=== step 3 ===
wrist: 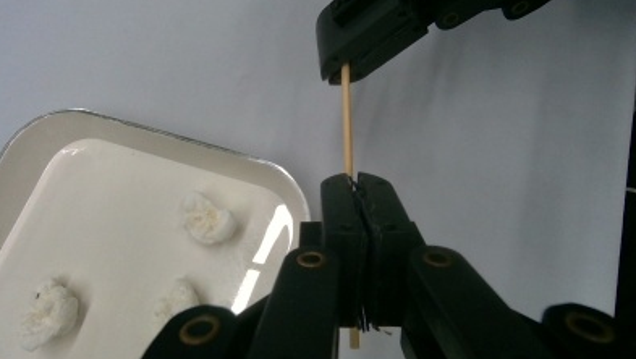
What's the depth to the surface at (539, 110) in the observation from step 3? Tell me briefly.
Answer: 17.1 cm, roughly.
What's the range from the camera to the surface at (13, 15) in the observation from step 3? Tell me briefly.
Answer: Maybe 21.1 cm.
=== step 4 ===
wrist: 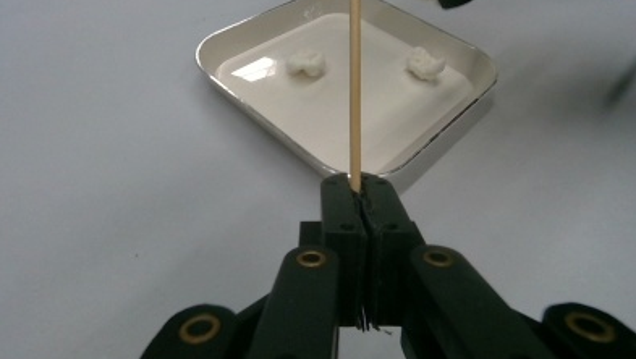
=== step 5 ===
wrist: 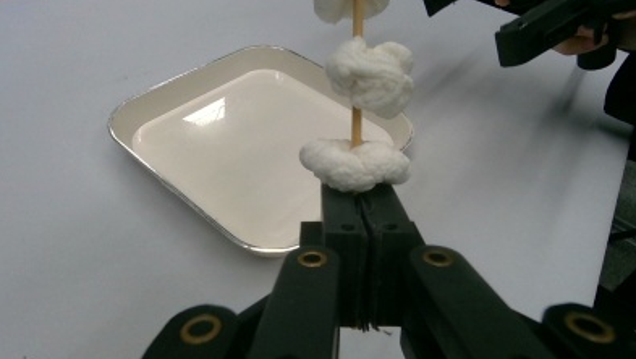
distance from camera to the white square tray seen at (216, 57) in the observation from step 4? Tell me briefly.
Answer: I'd estimate 22.7 cm.
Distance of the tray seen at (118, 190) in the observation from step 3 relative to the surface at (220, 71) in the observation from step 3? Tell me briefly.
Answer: Somewhere around 8.0 cm.
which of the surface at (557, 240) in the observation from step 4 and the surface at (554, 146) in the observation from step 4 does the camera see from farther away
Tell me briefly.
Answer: The farther one is the surface at (554, 146) in the observation from step 4.
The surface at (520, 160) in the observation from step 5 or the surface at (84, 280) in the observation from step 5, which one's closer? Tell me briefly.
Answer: The surface at (84, 280) in the observation from step 5, it seems.
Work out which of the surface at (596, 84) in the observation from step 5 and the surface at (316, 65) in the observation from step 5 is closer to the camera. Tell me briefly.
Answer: The closer one is the surface at (316, 65) in the observation from step 5.
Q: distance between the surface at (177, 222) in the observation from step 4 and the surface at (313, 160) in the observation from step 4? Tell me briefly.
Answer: About 7.0 cm, straight-line.
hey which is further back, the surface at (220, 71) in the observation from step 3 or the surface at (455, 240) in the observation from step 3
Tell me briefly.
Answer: The surface at (220, 71) in the observation from step 3 is deeper.
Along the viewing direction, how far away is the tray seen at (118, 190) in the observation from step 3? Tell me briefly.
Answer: I'd estimate 17.1 cm.
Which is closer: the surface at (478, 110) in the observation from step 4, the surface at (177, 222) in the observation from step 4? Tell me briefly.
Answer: It's the surface at (177, 222) in the observation from step 4.
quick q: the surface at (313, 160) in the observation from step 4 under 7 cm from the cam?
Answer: No.
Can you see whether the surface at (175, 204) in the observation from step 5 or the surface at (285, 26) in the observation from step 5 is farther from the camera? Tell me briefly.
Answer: The surface at (285, 26) in the observation from step 5 is farther.
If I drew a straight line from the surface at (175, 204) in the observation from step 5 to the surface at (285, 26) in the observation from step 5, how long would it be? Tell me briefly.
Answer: I get 23.5 cm.
